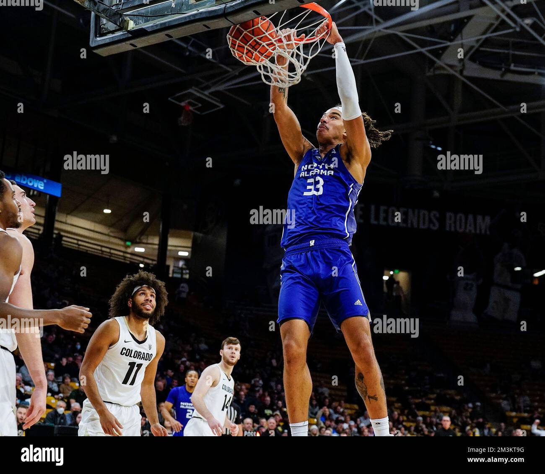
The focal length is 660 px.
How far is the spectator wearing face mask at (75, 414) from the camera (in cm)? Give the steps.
Endpoints: (76, 402), (74, 426)
Actual size: about 35.5 cm
Apparent size = sqrt((76 - 74)^2 + (426 - 402)^2) = 24 px
Distance = focal length * actual size / apparent size = 660 * 35.5 / 24 = 976.2 cm
